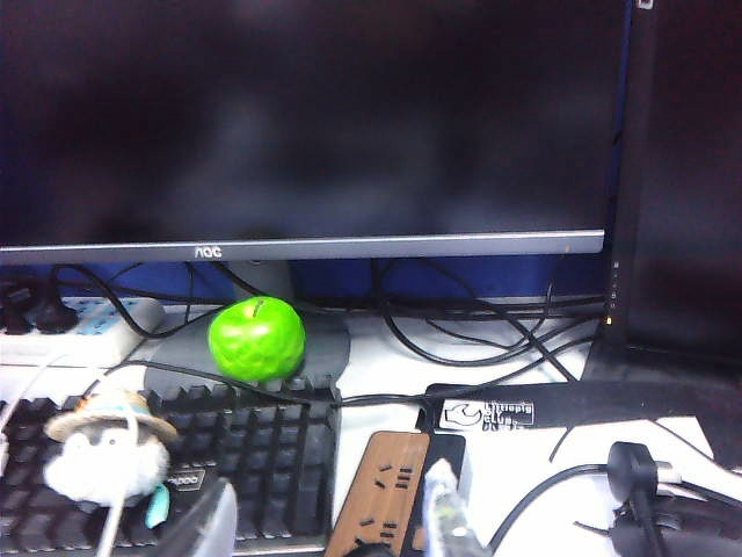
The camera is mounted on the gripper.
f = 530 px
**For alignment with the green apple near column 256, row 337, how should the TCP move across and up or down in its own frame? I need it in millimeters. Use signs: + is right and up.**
(-96, -186)

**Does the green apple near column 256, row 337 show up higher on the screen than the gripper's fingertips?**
yes

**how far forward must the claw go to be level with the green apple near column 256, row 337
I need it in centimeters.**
27.8

